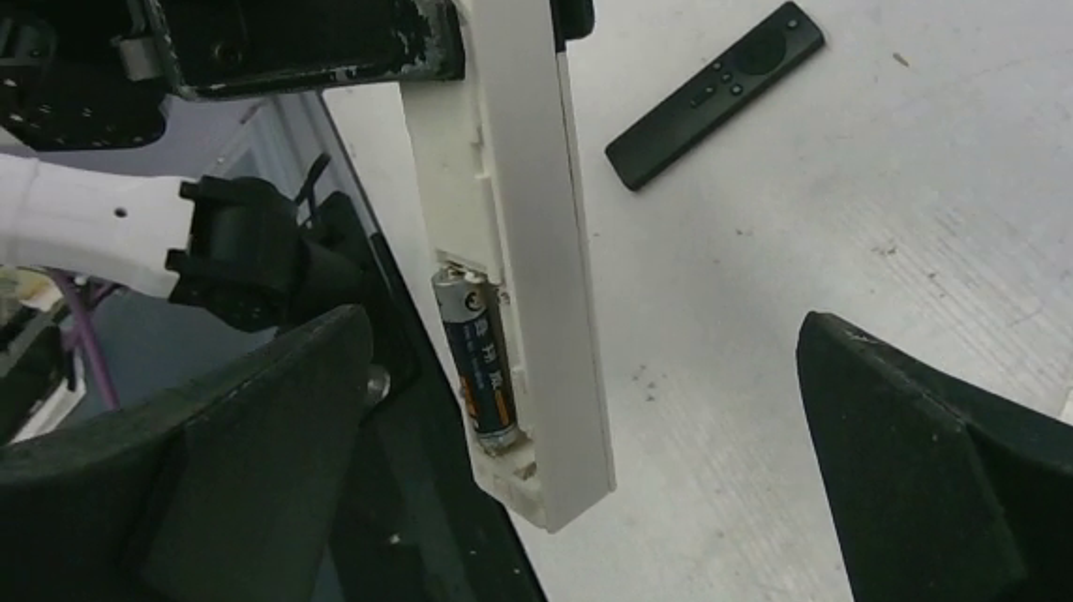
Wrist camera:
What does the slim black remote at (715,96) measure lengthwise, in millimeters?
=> Around 150 millimeters long.
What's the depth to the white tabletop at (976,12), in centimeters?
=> I'd estimate 40.0 centimeters.
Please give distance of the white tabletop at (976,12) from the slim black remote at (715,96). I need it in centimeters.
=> Just about 15.0 centimeters.
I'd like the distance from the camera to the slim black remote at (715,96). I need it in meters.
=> The camera is 0.455 meters from the slim black remote at (715,96).
